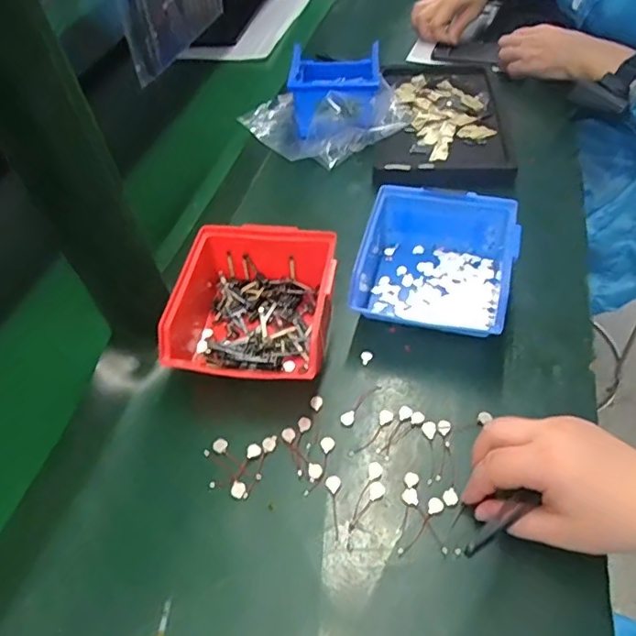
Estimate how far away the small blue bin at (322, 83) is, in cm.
66.8
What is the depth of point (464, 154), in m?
0.661
